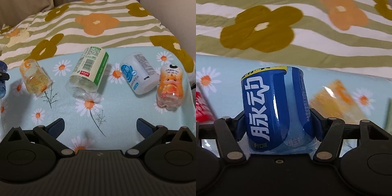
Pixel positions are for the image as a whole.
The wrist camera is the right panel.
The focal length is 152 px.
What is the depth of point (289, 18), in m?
0.526
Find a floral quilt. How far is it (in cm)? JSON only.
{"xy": [262, 3], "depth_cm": 58.8}
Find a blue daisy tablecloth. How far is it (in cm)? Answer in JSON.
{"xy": [234, 64], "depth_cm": 25.5}
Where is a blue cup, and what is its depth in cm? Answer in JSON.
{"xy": [274, 109], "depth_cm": 10.8}
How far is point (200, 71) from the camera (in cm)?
24.2
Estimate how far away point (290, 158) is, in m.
0.061
